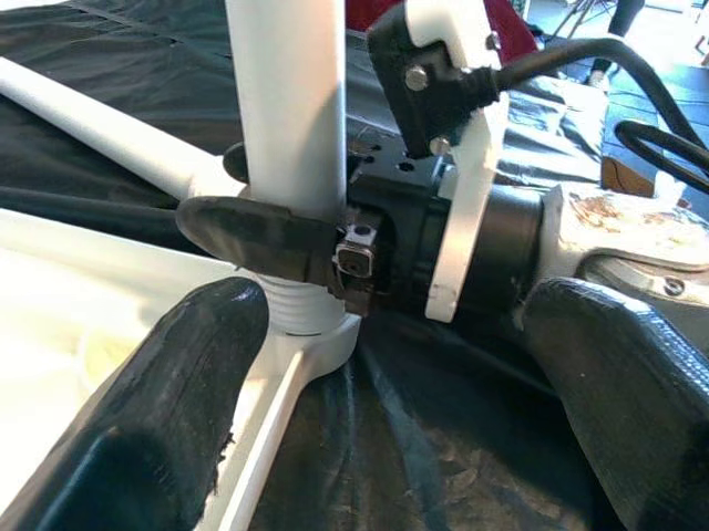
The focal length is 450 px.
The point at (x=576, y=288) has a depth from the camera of 9cm.
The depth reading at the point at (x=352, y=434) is 19cm.
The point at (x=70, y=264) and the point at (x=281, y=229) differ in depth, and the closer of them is the point at (x=281, y=229).
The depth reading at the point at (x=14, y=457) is 16cm.
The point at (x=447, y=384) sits 21cm from the camera.
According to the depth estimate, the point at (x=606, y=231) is 13cm from the camera.
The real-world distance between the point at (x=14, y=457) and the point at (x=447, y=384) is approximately 17cm.
